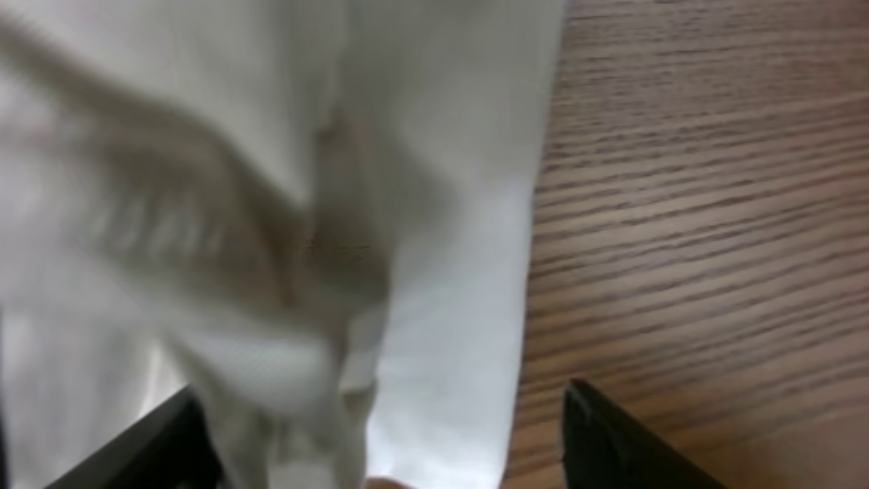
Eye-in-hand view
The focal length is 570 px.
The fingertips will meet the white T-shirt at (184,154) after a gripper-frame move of 1.9 inches to the left, 1.1 inches up and 1.9 inches forward.
